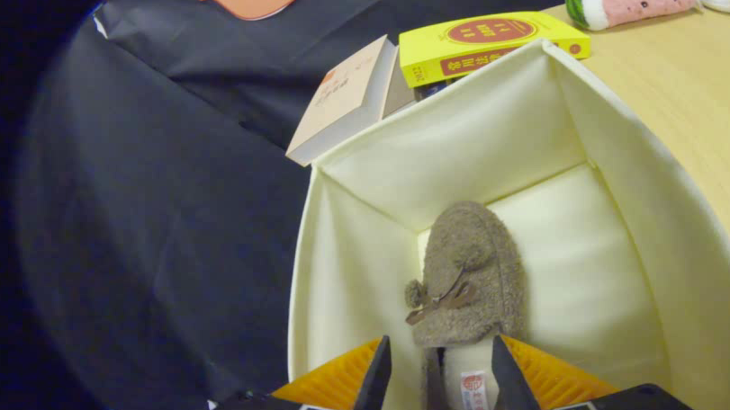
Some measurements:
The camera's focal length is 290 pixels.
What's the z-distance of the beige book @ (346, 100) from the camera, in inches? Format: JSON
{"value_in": 14.7}
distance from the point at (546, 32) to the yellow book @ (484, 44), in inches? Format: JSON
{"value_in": 3.9}
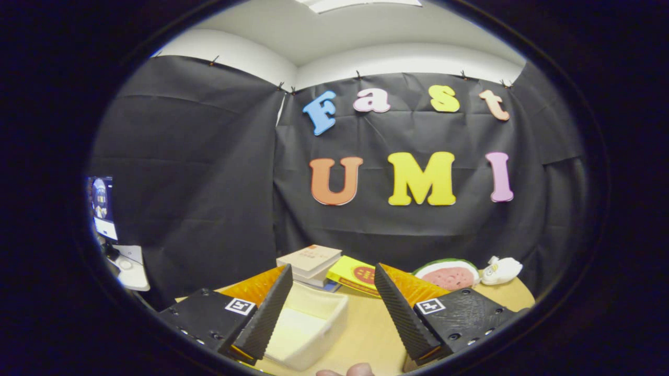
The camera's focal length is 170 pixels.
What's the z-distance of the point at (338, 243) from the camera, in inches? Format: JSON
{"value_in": 36.0}
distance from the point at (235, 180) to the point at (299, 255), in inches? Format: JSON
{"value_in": 25.3}
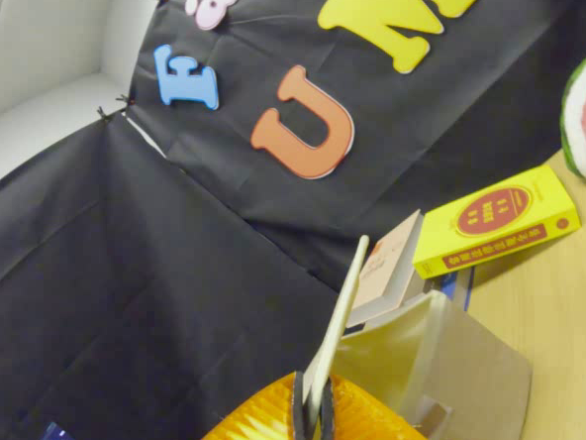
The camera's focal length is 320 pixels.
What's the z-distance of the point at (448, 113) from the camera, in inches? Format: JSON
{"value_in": 25.5}
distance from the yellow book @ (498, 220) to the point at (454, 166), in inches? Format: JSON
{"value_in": 14.1}
